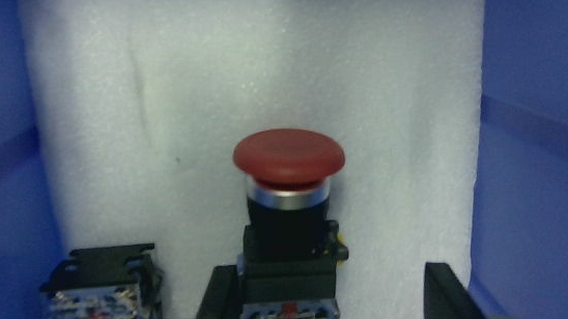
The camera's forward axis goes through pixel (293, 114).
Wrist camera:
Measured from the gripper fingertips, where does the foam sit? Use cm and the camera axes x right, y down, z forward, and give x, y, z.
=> -6.4, -7.5, 2.4
